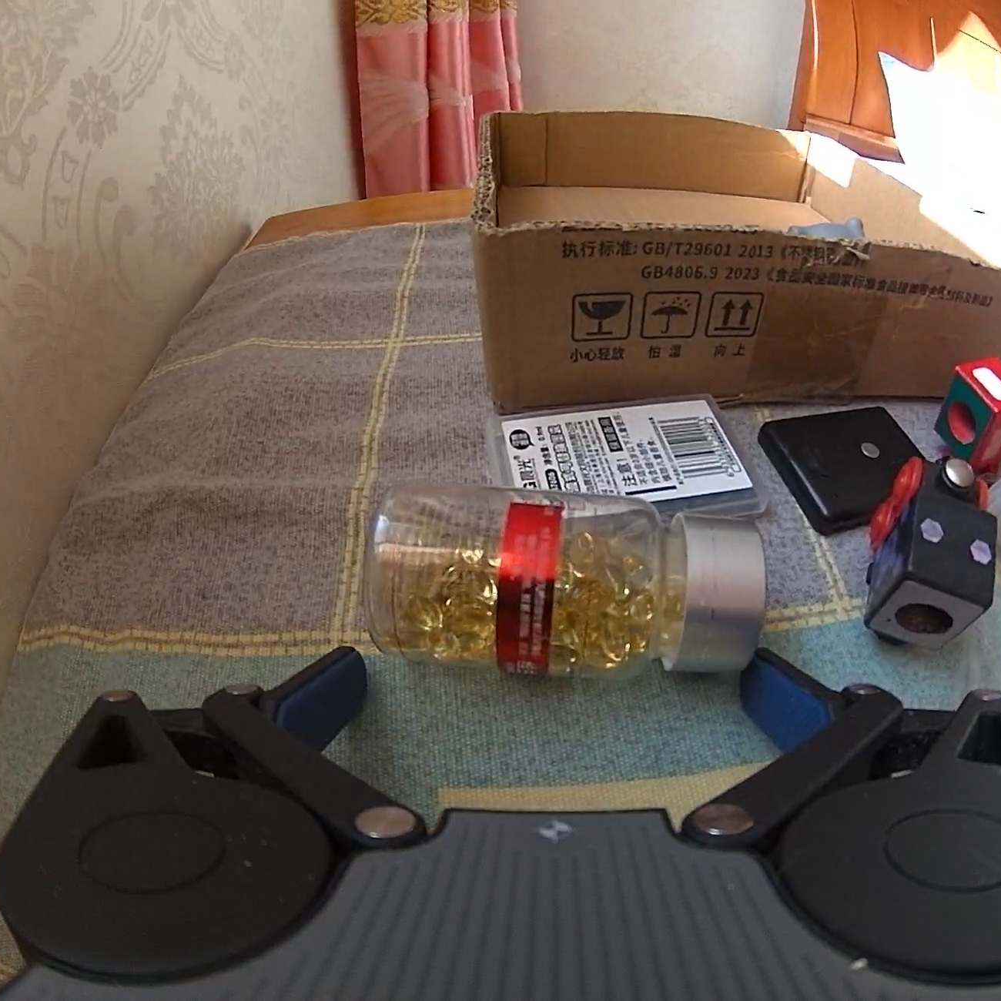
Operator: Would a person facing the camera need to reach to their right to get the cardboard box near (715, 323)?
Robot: no
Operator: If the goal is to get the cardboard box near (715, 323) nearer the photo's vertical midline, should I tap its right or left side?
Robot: right
